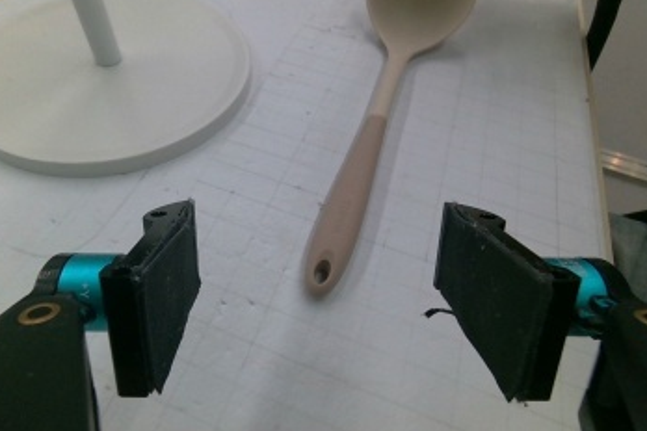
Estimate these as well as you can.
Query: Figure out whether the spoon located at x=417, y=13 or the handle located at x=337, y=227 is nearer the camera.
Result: The handle is in front.
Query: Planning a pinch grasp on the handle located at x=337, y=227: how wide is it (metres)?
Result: My estimate is 0.022 m.
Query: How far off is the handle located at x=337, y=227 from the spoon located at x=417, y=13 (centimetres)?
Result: approx 22.6 cm
